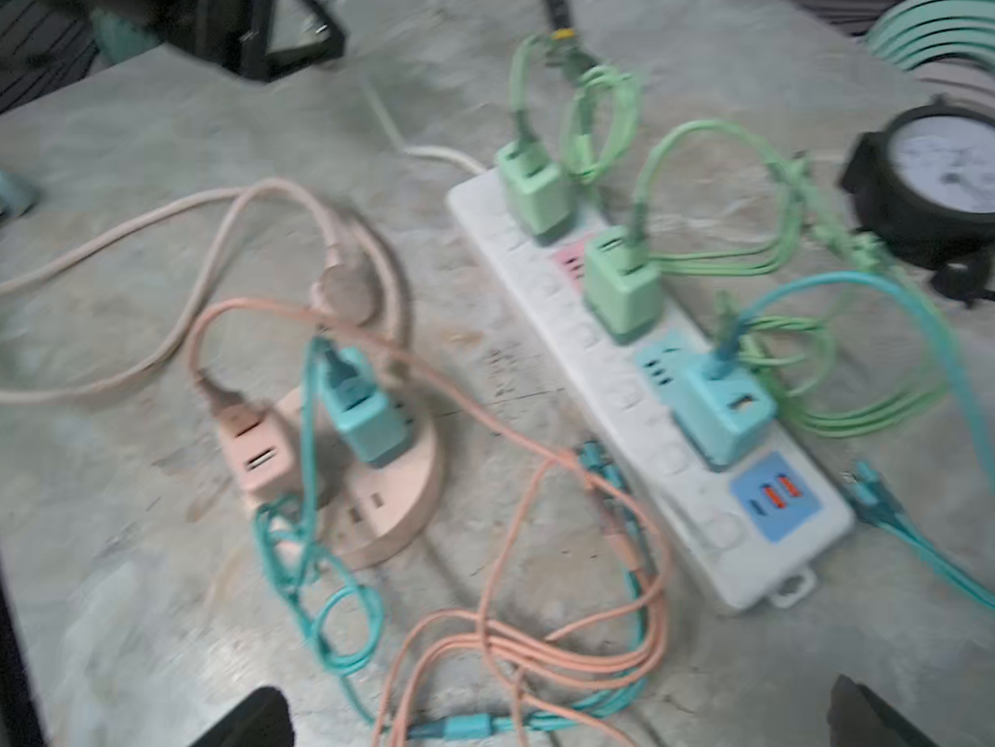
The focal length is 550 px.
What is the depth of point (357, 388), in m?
0.249
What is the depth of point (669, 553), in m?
0.287
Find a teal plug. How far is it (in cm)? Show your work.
Position in the image: (362, 409)
Opposite edges: (322, 352), (394, 457)
Size in pixels = √((394 − 322)² + (457 − 352)²) = 127 px
Real size ≈ 6.1 cm
Distance from the camera = focal length × real size / size in pixels = 550 × 6.1 / 127 = 26.4 cm
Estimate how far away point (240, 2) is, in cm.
29.1
